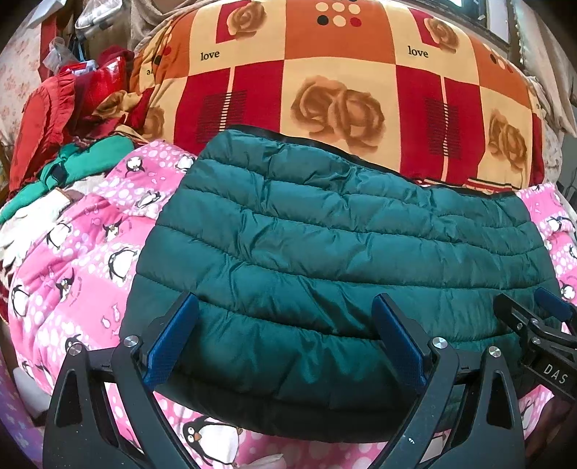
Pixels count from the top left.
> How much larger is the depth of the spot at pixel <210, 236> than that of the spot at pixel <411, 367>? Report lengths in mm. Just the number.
82
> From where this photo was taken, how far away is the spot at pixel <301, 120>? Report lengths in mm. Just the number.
433
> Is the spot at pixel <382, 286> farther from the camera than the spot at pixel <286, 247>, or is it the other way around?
spot at pixel <286, 247>
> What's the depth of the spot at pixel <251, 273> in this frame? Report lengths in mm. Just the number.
137
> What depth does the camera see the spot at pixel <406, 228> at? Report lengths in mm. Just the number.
159
